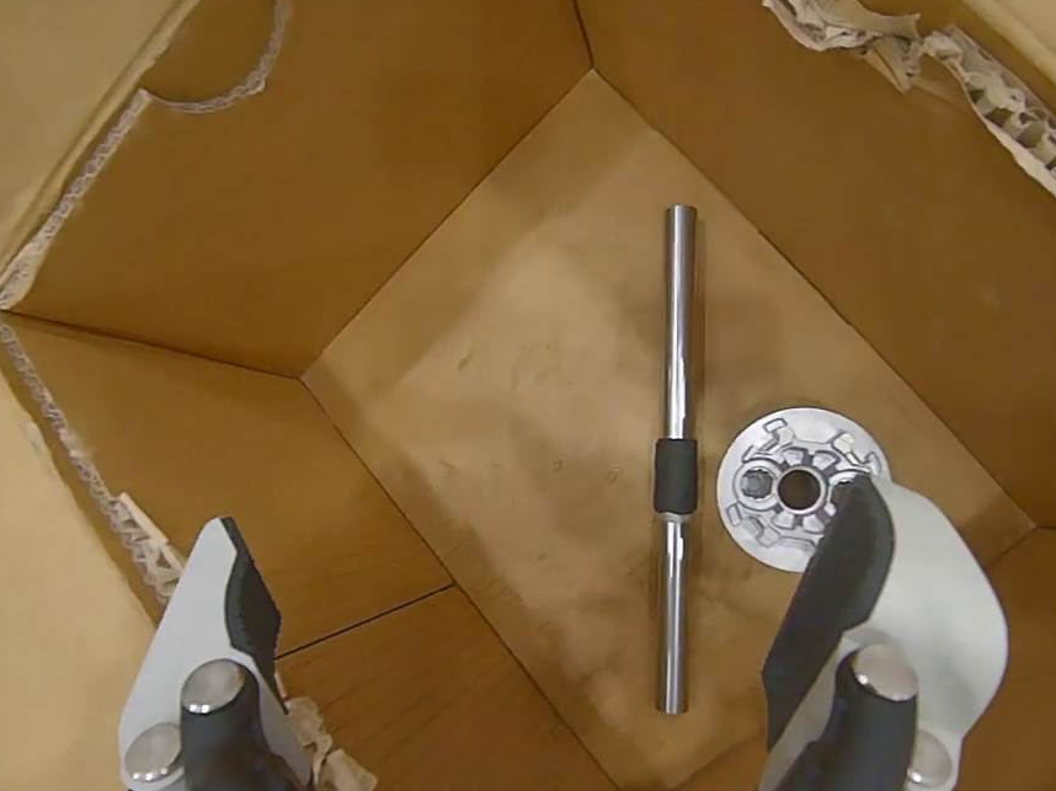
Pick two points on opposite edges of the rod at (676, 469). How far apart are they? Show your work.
Physical span ≈ 22.4 cm
Opposite edges: (676, 206), (676, 714)
Span in the image = 714 − 206 = 508 px
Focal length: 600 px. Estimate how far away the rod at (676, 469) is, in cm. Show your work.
Depth = focal length × physical span / span in the image = 600 × 22.4 / 508 = 26.5 cm
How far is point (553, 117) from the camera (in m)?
0.28
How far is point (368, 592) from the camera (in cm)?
24.6
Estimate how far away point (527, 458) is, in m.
0.29
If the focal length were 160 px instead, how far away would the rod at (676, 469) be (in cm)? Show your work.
Depth = focal length × physical span / span in the image = 160 × 22.4 / 508 = 7.1 cm
